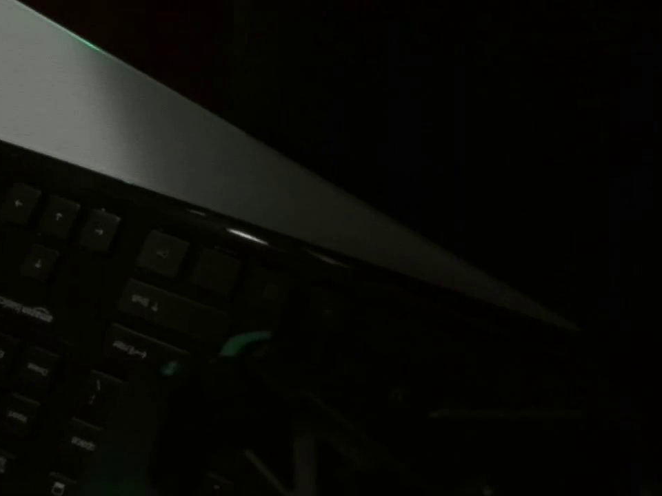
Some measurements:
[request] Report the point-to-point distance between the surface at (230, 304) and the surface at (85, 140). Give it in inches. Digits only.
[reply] 4.3
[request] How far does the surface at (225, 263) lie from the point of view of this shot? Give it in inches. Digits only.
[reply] 8.2
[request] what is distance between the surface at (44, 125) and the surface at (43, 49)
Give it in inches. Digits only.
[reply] 1.5
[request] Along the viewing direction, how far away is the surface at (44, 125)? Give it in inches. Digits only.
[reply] 9.5
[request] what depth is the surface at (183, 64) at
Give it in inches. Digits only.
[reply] 9.3
